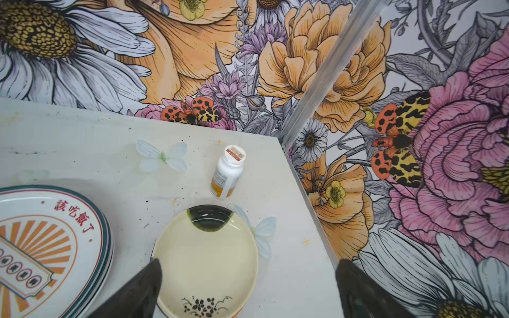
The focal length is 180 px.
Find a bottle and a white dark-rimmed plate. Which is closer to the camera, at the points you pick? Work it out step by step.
Bottle: pixel (230, 164), depth ~ 30.6 cm
White dark-rimmed plate: pixel (55, 233), depth ~ 23.0 cm
Comparison: 23.0 < 30.6
Answer: white dark-rimmed plate
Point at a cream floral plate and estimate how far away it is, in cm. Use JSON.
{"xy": [205, 251], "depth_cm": 27.5}
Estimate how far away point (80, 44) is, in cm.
31.3
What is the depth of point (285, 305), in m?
0.29
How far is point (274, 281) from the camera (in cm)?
31.3
